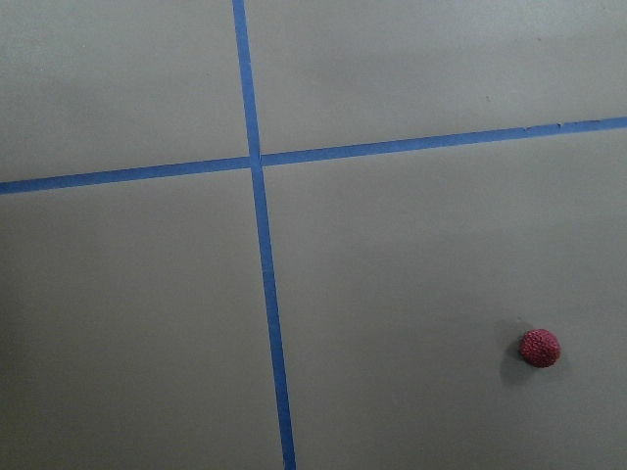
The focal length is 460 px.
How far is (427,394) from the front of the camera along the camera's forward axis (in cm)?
37.7

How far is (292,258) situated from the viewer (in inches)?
14.91

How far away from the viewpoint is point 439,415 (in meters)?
0.376

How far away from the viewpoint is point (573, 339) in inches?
15.09

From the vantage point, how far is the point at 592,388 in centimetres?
38.2

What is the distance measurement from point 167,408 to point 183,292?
95 mm

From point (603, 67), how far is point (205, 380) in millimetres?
434

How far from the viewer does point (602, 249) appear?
0.388 meters

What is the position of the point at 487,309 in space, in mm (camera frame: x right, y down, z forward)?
(145, 61, 382)

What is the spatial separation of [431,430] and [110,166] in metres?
0.343

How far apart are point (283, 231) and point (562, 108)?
0.263 m

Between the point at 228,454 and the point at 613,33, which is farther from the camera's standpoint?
the point at 613,33

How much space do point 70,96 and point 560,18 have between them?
42.7cm

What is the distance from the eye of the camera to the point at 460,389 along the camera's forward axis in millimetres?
378

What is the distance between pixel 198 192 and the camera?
0.379m

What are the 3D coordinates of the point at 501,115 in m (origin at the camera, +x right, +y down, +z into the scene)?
(0.161, -0.105, 0.391)

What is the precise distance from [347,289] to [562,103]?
0.247 m

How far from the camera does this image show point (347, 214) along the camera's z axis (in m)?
0.382

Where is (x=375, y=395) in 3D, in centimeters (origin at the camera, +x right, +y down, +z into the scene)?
(5.1, 13.0, 37.5)
